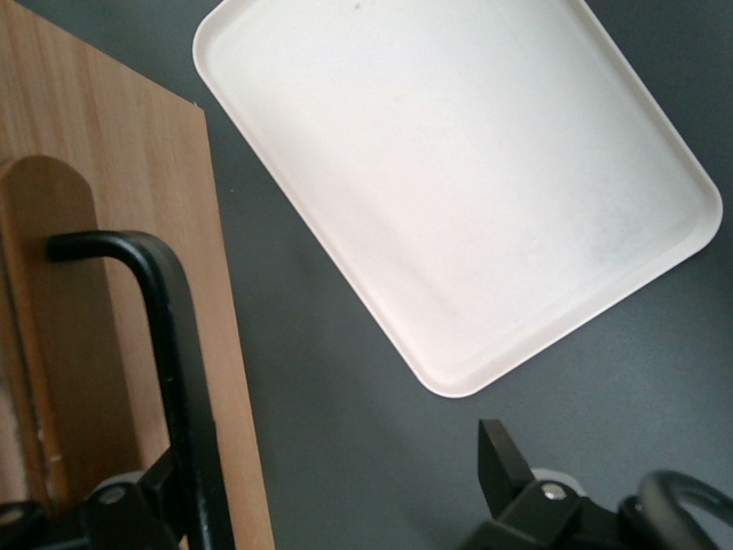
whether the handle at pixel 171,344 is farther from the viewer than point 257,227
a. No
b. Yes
a
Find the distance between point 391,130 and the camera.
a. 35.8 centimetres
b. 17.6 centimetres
a
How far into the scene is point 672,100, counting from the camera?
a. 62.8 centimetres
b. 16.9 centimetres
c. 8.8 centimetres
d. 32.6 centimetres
d
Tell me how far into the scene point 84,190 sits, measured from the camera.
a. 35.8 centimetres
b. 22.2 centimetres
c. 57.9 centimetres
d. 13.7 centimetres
d
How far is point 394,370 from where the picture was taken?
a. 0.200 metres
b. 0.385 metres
b
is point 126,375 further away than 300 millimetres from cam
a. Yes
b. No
b
